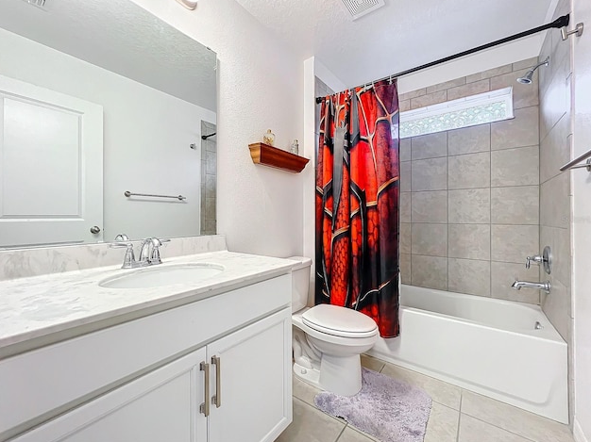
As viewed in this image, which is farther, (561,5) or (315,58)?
(315,58)

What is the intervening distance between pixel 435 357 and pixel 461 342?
7.4 inches

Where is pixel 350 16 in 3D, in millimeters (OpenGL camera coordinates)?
(355, 1321, -1621)

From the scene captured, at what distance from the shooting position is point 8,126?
795 millimetres

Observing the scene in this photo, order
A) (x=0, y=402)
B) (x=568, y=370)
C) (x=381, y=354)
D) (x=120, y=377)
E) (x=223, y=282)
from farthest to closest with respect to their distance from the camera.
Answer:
(x=381, y=354) > (x=568, y=370) > (x=223, y=282) > (x=120, y=377) > (x=0, y=402)

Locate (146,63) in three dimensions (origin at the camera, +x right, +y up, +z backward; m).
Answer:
(-0.68, 0.72, -1.16)

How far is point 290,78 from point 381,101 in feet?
2.42

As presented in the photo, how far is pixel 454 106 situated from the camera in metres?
2.14

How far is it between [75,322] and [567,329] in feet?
6.27

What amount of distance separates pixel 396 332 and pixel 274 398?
0.99 m

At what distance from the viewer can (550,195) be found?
152 centimetres

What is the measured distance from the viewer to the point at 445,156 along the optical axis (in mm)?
2177

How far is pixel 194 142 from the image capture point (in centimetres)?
132

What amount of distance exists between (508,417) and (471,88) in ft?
7.36

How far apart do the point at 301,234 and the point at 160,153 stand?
1.21 m

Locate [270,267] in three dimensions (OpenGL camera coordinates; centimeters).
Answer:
(-10, -18, -99)

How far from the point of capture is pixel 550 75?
4.99 ft

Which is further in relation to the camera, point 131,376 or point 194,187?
point 194,187

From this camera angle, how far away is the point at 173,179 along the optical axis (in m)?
1.25

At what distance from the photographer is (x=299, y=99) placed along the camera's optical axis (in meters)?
2.06

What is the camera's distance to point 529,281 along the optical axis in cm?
182

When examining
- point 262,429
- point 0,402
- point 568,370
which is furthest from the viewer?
point 568,370

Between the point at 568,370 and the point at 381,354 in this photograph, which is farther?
the point at 381,354
